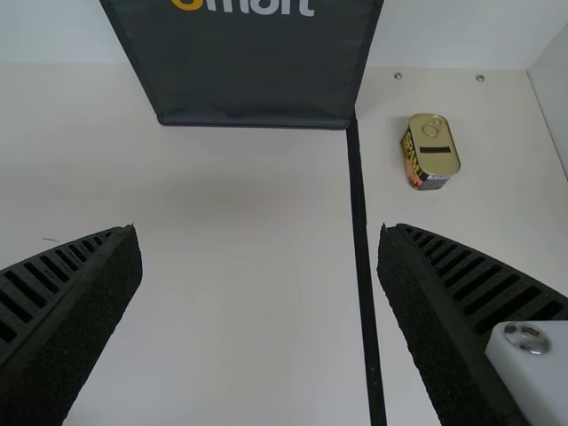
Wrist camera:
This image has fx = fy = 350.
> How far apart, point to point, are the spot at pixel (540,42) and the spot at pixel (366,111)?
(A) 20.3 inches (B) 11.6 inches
B
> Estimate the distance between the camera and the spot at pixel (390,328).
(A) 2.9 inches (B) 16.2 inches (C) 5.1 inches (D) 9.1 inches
B
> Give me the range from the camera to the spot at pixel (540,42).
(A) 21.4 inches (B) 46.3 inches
A
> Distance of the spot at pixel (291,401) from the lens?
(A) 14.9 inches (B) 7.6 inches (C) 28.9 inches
A
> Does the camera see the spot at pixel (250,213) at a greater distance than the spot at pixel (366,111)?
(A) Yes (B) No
B
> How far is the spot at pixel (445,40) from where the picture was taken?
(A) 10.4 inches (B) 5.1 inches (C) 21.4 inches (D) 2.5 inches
C
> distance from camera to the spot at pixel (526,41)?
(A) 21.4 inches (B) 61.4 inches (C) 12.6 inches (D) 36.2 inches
A
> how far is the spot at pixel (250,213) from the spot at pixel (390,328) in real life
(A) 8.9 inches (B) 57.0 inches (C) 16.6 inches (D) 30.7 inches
A
